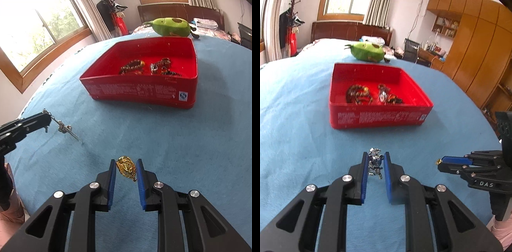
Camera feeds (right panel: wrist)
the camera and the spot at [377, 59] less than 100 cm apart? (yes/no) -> yes
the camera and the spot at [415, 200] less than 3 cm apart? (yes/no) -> no
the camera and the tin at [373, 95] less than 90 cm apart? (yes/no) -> yes
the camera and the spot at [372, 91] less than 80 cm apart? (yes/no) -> yes
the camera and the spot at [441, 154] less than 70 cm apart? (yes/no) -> yes
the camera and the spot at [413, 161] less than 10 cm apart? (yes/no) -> no
